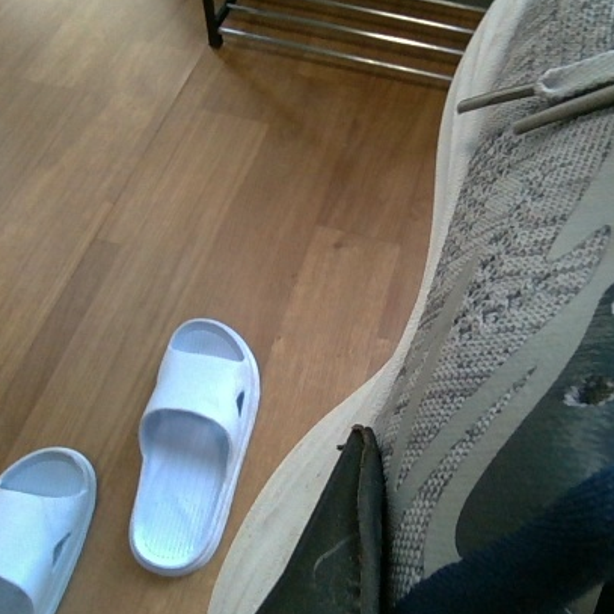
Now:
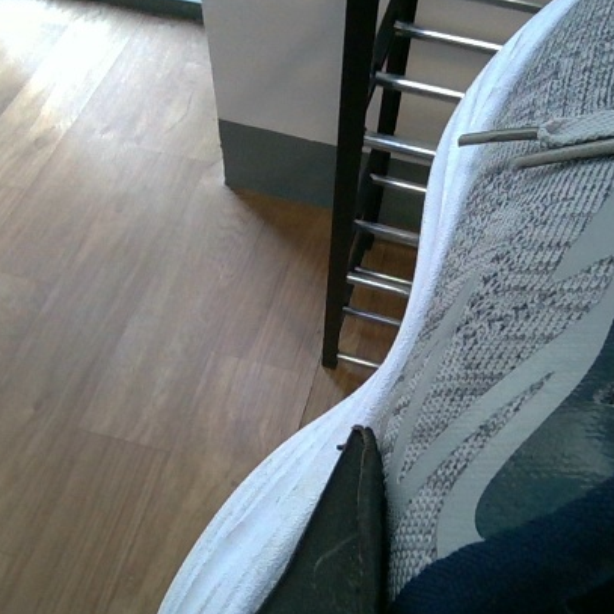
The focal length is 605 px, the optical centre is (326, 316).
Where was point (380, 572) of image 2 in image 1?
on the gripper
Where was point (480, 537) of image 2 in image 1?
on the gripper
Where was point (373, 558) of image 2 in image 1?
on the gripper
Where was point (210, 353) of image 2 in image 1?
hidden
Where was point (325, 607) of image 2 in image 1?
on the gripper
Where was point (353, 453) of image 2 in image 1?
on the gripper
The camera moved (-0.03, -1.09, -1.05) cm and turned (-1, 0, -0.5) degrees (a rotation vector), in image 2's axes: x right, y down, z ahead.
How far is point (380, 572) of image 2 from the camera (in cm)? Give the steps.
In image 1: it moves with the camera, so can't triangulate
Depth by eye ≈ 6.7 cm
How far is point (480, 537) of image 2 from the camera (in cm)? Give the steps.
In image 1: it moves with the camera, so can't triangulate
Depth by eye ≈ 6.2 cm
